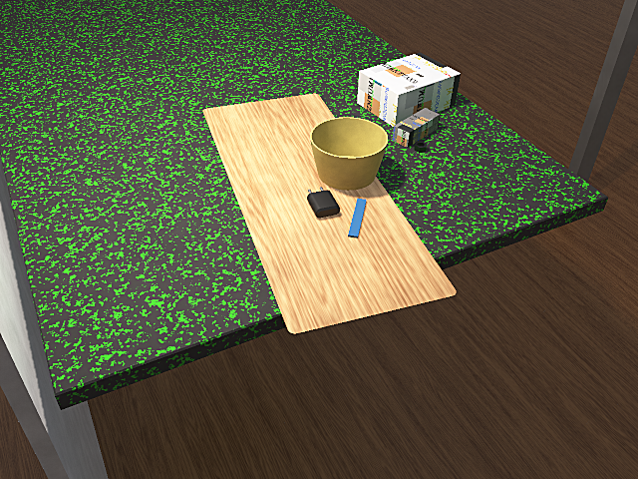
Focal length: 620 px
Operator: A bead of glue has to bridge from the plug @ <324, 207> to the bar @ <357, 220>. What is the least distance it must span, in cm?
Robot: 2 centimeters
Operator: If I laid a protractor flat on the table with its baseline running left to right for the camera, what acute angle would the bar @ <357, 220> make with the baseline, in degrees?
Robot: 79°
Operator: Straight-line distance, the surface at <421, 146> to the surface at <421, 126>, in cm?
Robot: 3 centimeters
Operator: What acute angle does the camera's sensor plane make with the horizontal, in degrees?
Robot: 50°
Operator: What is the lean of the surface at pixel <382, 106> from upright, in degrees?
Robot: 0°
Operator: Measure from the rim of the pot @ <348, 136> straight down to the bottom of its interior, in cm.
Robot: 6 centimeters
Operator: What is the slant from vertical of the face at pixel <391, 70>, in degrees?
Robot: 90°
